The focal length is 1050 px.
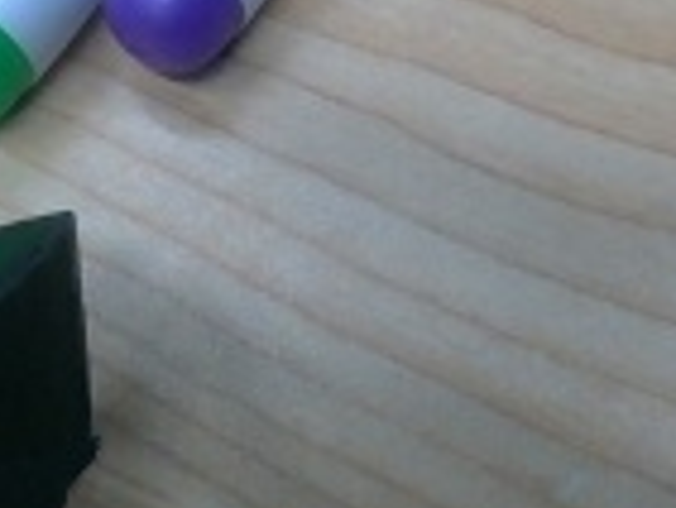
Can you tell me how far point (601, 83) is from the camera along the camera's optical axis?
0.120 meters

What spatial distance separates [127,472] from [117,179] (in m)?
0.033

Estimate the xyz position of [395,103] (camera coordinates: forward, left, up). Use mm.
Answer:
(120, -7, 18)

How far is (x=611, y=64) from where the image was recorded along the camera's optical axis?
12.1cm

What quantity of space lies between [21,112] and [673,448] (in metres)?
0.081

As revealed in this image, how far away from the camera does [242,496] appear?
102 millimetres

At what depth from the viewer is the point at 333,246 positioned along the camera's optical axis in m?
0.113

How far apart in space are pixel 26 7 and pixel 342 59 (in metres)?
0.036

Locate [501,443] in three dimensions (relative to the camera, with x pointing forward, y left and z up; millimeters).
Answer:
(102, -16, -19)

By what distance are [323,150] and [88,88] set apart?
0.029 m

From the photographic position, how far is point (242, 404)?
0.106m

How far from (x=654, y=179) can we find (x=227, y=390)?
52 millimetres

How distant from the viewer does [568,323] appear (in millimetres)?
107

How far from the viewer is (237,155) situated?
119 mm

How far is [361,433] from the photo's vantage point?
0.104 m

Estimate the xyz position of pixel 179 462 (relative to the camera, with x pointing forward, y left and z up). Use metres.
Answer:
(0.104, 0.015, -0.020)

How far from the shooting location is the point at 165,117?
12.1 centimetres
